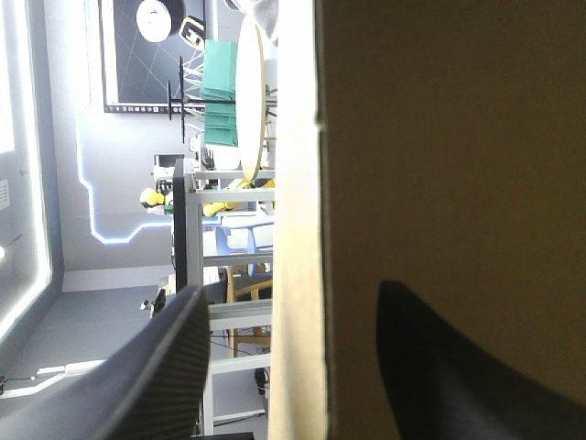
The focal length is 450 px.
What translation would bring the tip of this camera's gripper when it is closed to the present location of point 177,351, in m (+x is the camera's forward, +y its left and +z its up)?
(-0.029, 0.024, 0.001)

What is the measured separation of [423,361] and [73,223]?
5940 mm

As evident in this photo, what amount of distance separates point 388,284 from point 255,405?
9.548 feet

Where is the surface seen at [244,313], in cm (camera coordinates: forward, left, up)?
(213.9, 21.4, -55.0)

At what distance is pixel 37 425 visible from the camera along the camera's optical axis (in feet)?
0.201

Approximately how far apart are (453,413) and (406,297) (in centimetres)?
3.6

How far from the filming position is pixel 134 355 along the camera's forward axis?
0.083 metres

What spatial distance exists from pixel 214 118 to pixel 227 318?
165.8 cm

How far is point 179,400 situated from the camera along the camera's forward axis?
9.3 centimetres

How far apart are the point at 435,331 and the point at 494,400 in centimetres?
2.3

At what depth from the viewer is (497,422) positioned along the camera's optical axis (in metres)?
0.061

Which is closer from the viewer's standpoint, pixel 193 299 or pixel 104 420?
pixel 104 420

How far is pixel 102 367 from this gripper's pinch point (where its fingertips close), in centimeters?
5.3

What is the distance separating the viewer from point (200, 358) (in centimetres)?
10.9

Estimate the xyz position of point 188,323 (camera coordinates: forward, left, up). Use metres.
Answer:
(0.098, 0.022, -0.027)

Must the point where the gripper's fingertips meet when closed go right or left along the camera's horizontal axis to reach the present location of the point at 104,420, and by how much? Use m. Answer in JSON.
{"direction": "left", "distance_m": 0.027}

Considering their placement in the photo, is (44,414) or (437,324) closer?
(44,414)

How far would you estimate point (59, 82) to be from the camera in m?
4.955

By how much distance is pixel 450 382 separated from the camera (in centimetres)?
7.3

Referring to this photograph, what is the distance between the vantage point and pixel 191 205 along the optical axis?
6.262 feet

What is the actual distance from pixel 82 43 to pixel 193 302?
550.5 centimetres

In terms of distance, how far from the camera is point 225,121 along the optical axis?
3.282 m

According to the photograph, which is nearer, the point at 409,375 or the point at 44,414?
the point at 44,414

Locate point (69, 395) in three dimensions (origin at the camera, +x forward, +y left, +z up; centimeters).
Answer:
(7.0, 3.4, -3.0)
